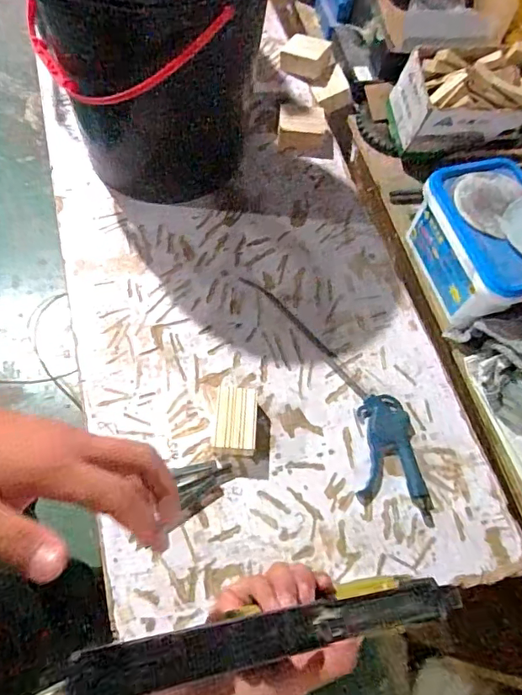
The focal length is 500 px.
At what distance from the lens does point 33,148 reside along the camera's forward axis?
1.920 metres

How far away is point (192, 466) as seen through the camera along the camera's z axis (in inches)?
26.46

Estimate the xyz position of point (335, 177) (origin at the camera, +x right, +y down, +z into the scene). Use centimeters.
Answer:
(13.4, -31.0, 91.2)

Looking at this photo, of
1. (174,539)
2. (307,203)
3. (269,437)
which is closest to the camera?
(174,539)

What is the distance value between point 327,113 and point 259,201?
33.0cm

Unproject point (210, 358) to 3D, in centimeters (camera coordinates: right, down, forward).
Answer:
(-7.7, 1.6, 74.4)

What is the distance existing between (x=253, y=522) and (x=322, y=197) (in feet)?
1.826

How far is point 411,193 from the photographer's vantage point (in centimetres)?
91.8

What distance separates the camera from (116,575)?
61.3 centimetres

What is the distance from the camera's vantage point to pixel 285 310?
78.8cm

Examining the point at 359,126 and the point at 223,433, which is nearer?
the point at 223,433

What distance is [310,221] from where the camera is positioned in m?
0.863

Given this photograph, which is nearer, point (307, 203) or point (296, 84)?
point (307, 203)

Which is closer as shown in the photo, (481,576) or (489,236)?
(481,576)

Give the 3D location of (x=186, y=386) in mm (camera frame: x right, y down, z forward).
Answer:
(-109, 56, 723)

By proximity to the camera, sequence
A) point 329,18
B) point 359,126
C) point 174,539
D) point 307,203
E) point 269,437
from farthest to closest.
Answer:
point 329,18
point 359,126
point 307,203
point 269,437
point 174,539

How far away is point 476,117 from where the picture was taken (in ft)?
2.839

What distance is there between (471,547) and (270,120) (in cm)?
82.8

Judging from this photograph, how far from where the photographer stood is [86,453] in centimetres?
30.2

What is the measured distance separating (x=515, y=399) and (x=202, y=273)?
0.496 metres

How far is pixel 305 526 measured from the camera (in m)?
0.664

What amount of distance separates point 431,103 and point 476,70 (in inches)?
4.09

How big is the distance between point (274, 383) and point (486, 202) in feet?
1.343
